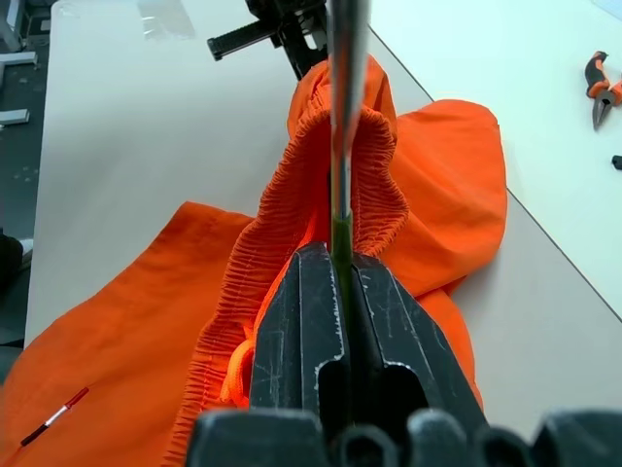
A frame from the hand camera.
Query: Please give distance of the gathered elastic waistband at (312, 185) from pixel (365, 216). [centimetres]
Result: 2 centimetres
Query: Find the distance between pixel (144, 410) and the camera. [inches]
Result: 8 inches
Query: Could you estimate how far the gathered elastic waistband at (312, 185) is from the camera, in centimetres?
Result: 11 centimetres
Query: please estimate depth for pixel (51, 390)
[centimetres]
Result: 21 centimetres
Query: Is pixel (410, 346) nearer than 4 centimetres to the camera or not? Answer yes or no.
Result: No
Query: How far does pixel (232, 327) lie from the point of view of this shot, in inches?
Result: 5 inches
